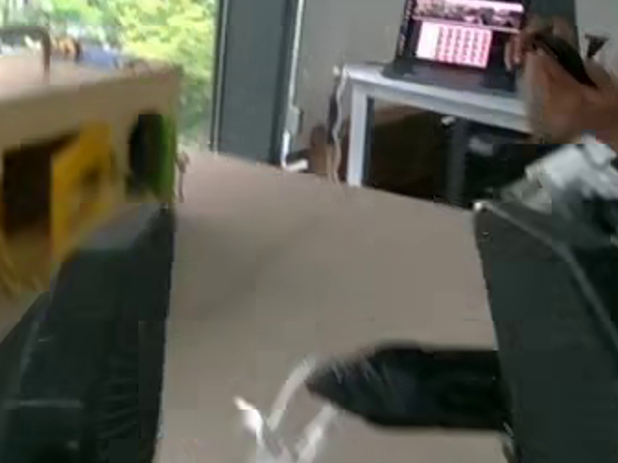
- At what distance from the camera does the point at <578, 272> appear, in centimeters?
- About 7.6 cm from the camera.
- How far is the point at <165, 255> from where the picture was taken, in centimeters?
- Around 9.5 cm.
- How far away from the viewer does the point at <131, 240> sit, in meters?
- It's roughly 0.082 m from the lens.
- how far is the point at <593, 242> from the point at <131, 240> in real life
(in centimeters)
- I'd say 5.1 cm.
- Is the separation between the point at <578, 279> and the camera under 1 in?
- no
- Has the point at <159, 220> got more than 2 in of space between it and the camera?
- yes
